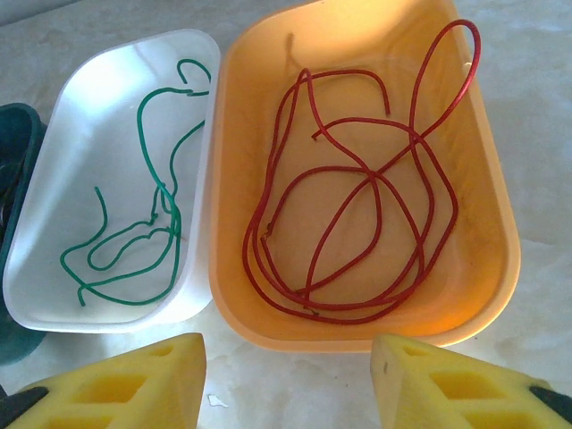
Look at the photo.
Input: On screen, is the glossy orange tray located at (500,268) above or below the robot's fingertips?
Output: Above
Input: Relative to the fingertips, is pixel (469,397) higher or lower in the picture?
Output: Lower
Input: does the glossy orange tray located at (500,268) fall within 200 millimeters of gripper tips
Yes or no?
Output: Yes
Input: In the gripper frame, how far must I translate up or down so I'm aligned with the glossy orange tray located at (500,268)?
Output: 22 millimeters down
